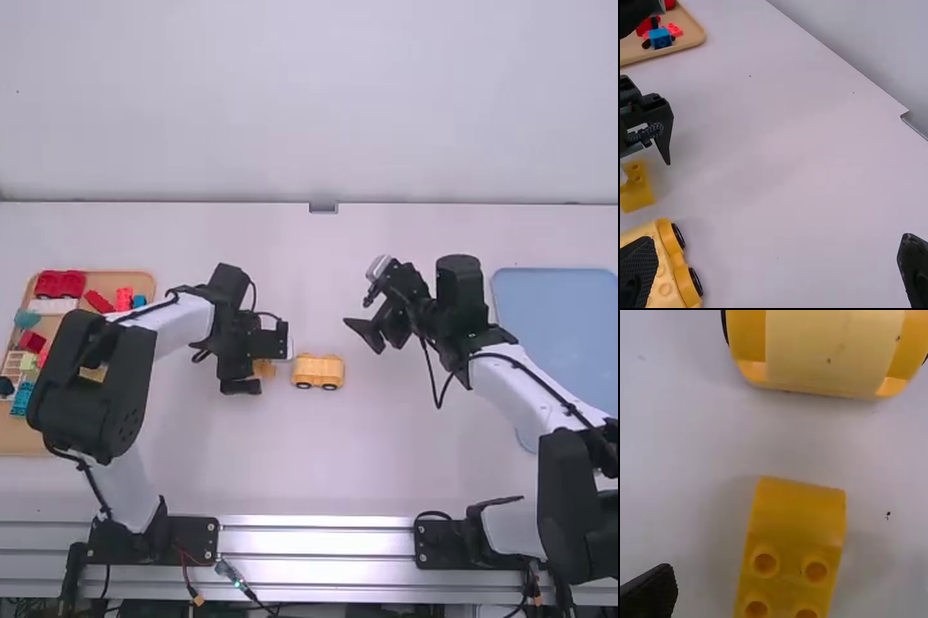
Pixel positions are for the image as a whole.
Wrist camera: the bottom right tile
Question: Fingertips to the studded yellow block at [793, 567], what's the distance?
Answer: 1.2 centimetres

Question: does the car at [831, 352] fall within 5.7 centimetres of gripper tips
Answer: no

